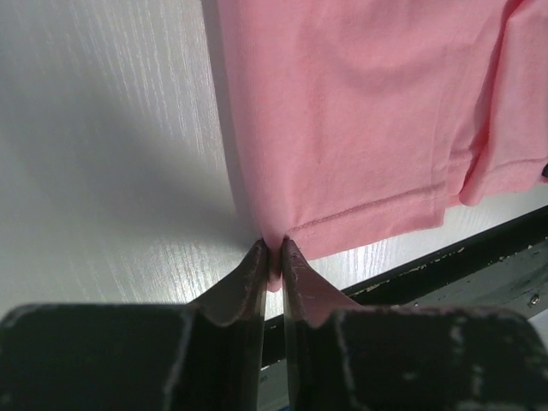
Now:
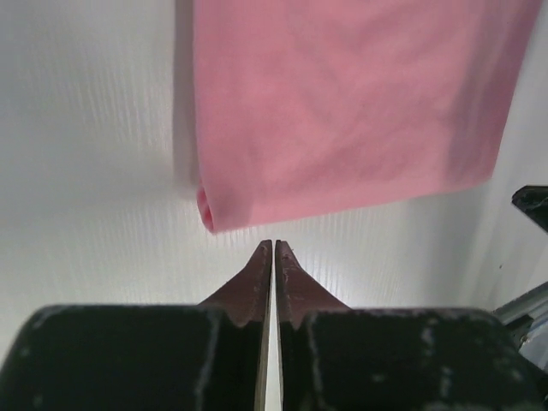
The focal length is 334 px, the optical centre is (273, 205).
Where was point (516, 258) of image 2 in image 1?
out of view
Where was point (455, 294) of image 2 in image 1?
out of view
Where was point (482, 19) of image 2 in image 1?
out of view
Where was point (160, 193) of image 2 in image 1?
out of view
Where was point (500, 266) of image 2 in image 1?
out of view
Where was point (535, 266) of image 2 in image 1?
out of view
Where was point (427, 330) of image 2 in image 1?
on the gripper
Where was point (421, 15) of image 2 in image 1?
out of view
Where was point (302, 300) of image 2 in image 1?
on the gripper
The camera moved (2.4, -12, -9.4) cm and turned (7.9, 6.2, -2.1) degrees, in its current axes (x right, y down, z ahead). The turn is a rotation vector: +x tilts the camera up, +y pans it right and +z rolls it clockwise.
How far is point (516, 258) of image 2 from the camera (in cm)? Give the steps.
Match in image 1: out of view, so can't triangulate
Estimated depth ≈ 38.8 cm
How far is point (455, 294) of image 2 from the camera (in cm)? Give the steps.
Match in image 1: out of view, so can't triangulate
Estimated depth ≈ 34.6 cm
